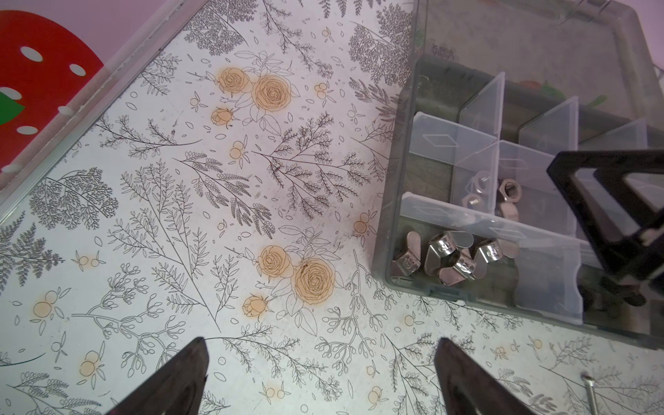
In the image, the sideways direction away from the silver screw located at [589, 381] for the gripper is left.
The correct sideways move for the gripper to line up with the hex nut located at [510, 191] is to the right.
Sliding the hex nut located at [510, 191] over to the silver screw located at [589, 381] would move it in the image in this vertical direction: down.
